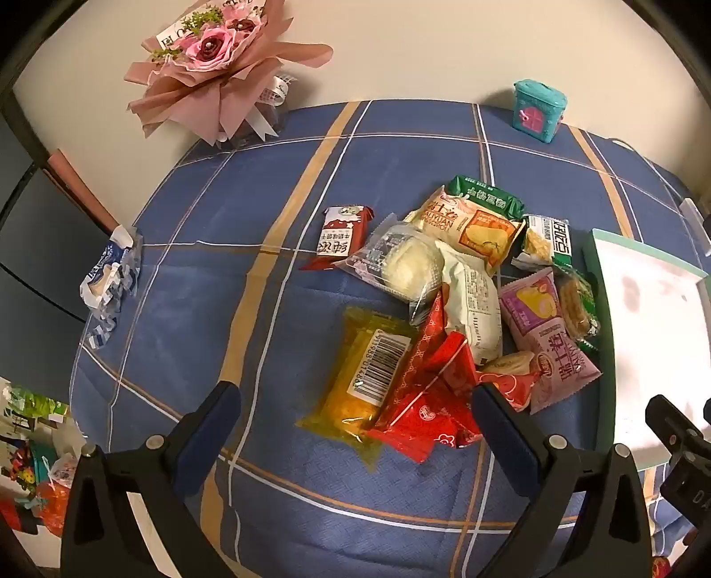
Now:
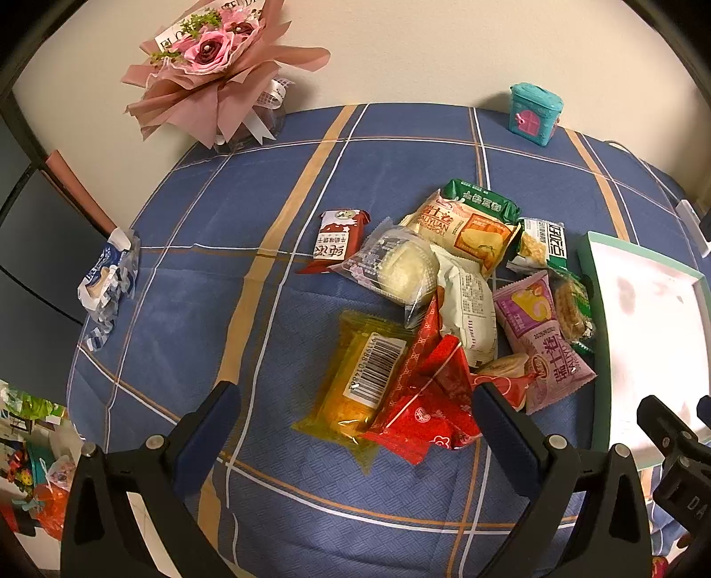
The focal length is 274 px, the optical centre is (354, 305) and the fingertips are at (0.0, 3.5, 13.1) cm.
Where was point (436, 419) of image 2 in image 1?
[441, 417]
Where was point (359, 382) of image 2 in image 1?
[363, 380]
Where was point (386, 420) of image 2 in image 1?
[390, 418]
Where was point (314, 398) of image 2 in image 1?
[318, 395]
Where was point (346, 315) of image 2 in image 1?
[350, 311]
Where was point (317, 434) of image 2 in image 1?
[321, 432]
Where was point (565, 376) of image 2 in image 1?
[570, 374]
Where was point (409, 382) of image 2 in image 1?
[414, 379]
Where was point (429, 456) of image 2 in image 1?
[434, 455]
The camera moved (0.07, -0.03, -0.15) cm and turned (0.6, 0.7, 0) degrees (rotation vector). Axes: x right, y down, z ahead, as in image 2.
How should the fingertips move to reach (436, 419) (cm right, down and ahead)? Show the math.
In image 1: (441, 417)
Lens distortion: small
Without the rotation = (441, 417) rotated by (-0.6, -0.7, 0) degrees = (438, 420)
Disparity in x = 438 - 436 = 2 px, too small to triangulate
Depth ≈ 13.6 cm
Right of the camera ≈ 4.5 cm
Down from the camera ≈ 6.3 cm
From the fingertips = (right, down, depth) - fingertips = (4.5, 6.3, 13.6) - (0.0, 3.5, 13.1) = (4.5, 2.8, 0.5) cm
Is that point where the fingertips would close? no
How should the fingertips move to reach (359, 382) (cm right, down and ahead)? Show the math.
In image 1: (363, 380)
Lens distortion: small
Without the rotation = (363, 380) rotated by (-0.6, -0.7, 0) degrees = (360, 383)
Disparity in x = 360 - 359 = 1 px, too small to triangulate
Depth ≈ 16.6 cm
Right of the camera = (x - centre x) * depth / focal length = (359 - 354) * 16.6 / 274 = 0.3 cm
Down from the camera = (y - centre y) * depth / focal length = (382 - 305) * 16.6 / 274 = 4.7 cm
From the fingertips = (right, down, depth) - fingertips = (0.3, 4.7, 16.6) - (0.0, 3.5, 13.1) = (0.3, 1.2, 3.5) cm
Is that point where the fingertips would close? no
